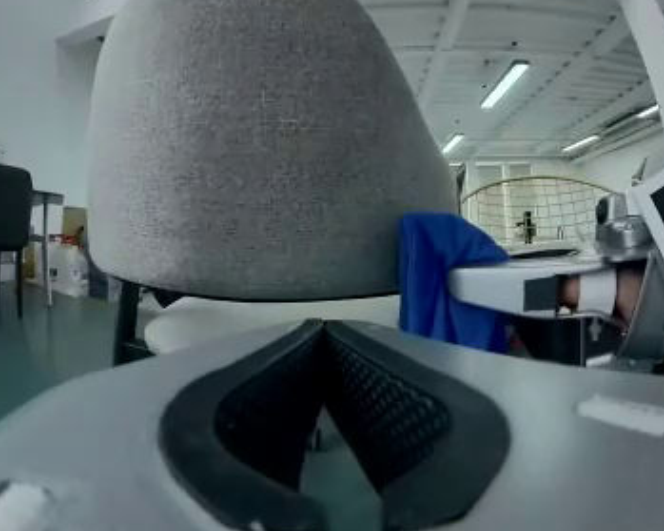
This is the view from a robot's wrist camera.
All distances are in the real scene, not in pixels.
**Find the distance between the point at (545, 326) and the point at (410, 179). Round it.**
Straight line: 14 cm.

**Find the distance between the point at (263, 179) and the point at (478, 73). Round it.**
Straight line: 411 cm.

**Find the distance between the point at (573, 107) and the point at (368, 206). Round it.**
Straight line: 596 cm.

**Estimate the camera's range to the point at (252, 158). Round it.**
Roughly 17 cm from the viewpoint.

**For this image, determine the depth of the point at (545, 326). Round it.**
Around 18 cm.

**distance camera the point at (573, 107)
Round it.**
Looks like 364 cm.

**What's farther from the viewpoint: the point at (263, 179) or the point at (478, 73)?**
The point at (478, 73) is more distant.

